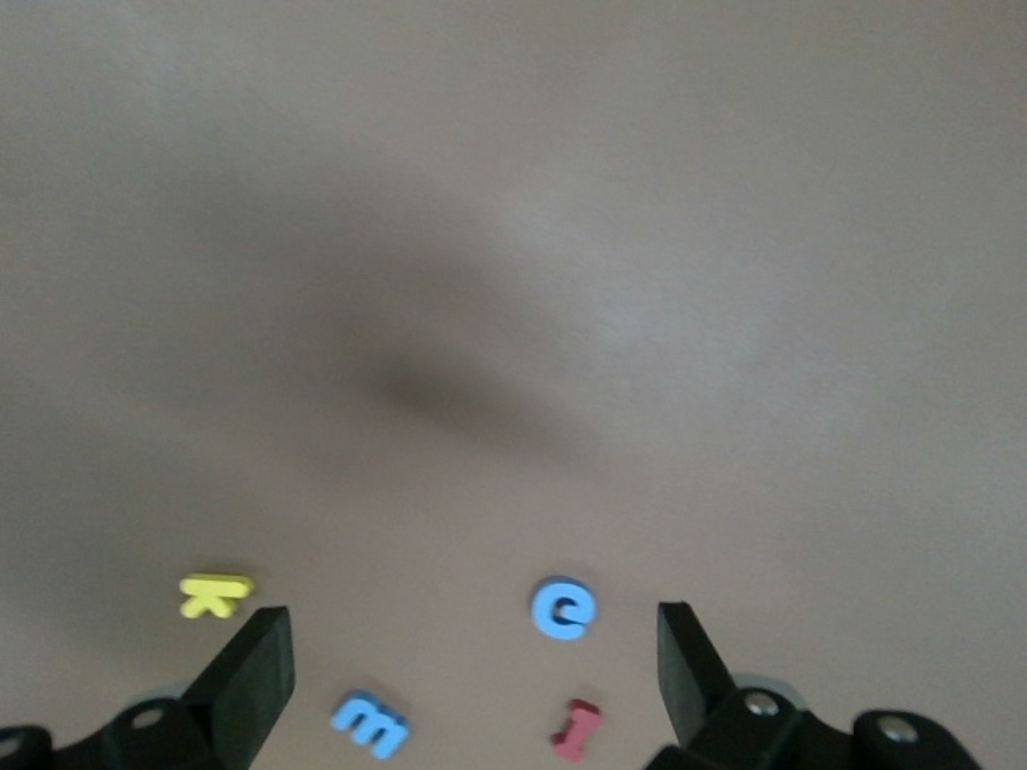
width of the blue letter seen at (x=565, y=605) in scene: 3.1 cm.
